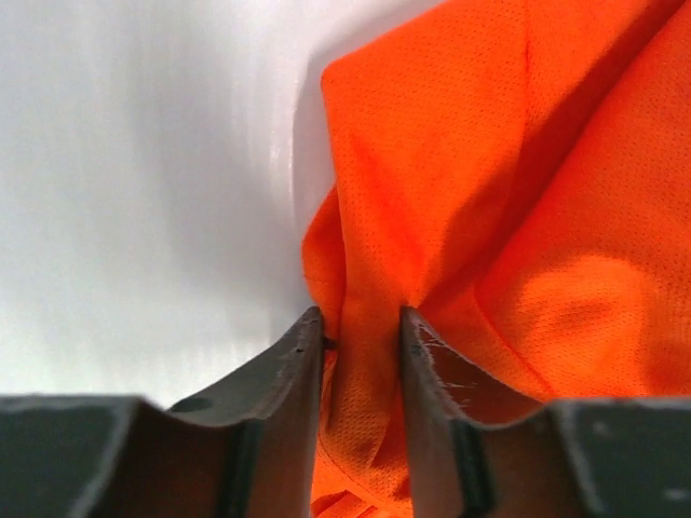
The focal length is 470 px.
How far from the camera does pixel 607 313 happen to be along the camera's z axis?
127 mm

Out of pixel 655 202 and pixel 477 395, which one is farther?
pixel 655 202

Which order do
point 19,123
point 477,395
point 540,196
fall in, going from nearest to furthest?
point 477,395 → point 19,123 → point 540,196

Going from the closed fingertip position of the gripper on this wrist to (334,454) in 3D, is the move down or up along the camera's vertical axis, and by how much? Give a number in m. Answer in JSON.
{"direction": "down", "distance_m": 0.039}

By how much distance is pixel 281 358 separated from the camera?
0.100 meters

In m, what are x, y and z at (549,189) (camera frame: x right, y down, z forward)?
(0.059, -0.020, 0.132)

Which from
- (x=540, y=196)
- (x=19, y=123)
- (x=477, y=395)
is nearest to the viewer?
(x=477, y=395)

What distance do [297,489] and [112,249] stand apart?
8.5 centimetres

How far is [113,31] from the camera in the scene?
0.114 metres

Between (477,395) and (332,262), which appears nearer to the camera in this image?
(477,395)

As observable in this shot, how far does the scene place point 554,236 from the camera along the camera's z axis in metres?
0.129

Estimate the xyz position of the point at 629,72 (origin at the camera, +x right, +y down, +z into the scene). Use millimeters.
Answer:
(78, -51, 123)

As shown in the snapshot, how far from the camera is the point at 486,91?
12.2 cm

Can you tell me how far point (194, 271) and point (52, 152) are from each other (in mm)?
47

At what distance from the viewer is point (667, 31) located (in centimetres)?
11.8

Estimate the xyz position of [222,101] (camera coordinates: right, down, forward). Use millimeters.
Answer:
(-33, -42, 125)

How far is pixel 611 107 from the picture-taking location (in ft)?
0.408

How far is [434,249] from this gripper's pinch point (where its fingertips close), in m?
0.034

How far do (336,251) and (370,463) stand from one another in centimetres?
6.3

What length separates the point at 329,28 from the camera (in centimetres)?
12.6

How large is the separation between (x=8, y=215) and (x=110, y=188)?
2.5 cm

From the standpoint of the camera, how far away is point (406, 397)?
11.2 cm

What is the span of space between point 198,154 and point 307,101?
3.3 centimetres

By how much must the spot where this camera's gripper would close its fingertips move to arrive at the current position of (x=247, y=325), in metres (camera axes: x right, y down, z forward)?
(-0.036, 0.002, 0.000)

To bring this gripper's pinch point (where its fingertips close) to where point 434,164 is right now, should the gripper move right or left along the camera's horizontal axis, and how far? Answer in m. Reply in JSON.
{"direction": "right", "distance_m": 0.020}

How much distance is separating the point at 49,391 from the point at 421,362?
0.113 metres

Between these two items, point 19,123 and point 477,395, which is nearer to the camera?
point 477,395
